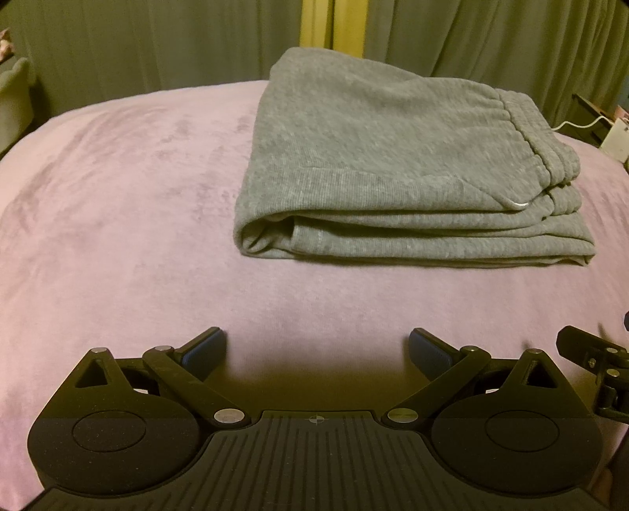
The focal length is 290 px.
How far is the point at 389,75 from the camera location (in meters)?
0.217

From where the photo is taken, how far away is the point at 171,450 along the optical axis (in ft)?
0.151

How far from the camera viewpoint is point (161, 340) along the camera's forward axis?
0.127 m

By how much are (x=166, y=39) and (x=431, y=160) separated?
45.58 inches

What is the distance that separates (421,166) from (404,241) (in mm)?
51

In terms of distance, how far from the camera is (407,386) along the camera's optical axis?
123 mm

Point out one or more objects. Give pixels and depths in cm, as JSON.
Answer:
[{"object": "pink bed", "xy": [118, 204], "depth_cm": 19.2}]

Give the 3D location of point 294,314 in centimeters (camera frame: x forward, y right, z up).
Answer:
(14.1, -1.0, -2.5)

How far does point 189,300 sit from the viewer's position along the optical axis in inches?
5.59

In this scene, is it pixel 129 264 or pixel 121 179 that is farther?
pixel 121 179

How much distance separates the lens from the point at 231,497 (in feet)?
0.122

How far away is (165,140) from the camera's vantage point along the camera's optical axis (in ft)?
0.853

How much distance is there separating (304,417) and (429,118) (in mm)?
225

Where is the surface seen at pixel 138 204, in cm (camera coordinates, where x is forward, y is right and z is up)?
(19.2, -13.5, 4.5)

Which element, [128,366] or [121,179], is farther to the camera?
[121,179]

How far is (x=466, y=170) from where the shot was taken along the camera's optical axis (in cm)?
16.4

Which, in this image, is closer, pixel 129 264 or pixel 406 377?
pixel 406 377

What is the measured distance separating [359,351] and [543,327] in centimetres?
12.6
